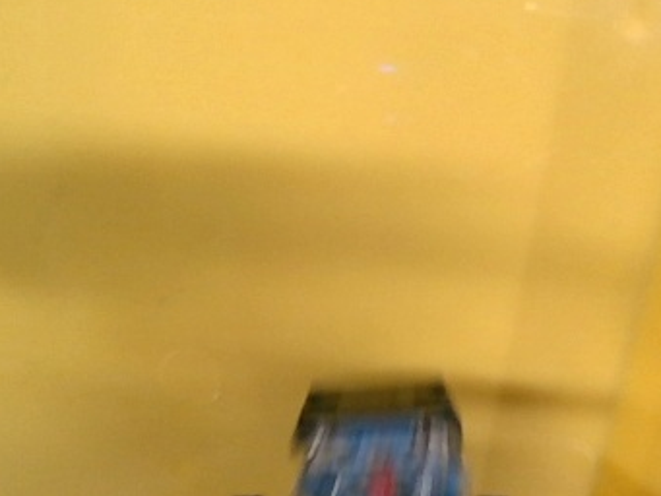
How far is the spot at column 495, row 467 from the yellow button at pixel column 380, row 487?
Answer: 47 mm
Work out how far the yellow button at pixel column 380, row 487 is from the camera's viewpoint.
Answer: 160 mm
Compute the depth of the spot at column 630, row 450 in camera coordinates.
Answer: 181 mm
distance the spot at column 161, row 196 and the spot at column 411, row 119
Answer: 62 mm
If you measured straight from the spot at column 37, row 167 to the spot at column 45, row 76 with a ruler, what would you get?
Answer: 21 mm
